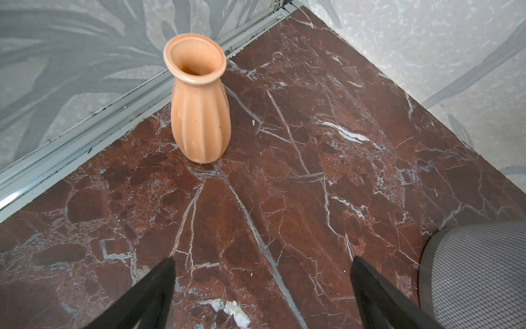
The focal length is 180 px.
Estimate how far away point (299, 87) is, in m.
0.311
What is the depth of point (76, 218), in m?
0.182
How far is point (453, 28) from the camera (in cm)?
30.9
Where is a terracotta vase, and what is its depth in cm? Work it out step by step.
Position in the image: (194, 56)
Opposite edges: (171, 101), (225, 95)
Size in the image = √((225 - 171)² + (101 - 95)²) = 54 px
Actual size ≈ 4.2 cm
Depth = focal length · actual size / size in the image = 180 · 4.2 / 54 = 14.0 cm
